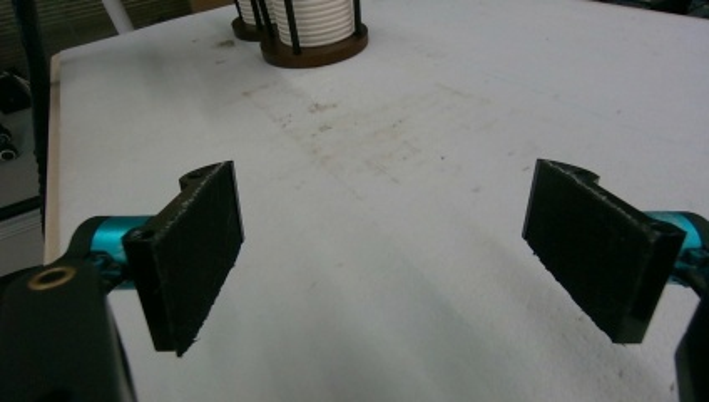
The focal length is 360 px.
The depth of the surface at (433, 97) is 26.1 cm.
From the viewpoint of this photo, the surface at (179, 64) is 37.5 cm away.
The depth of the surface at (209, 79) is 33.5 cm.
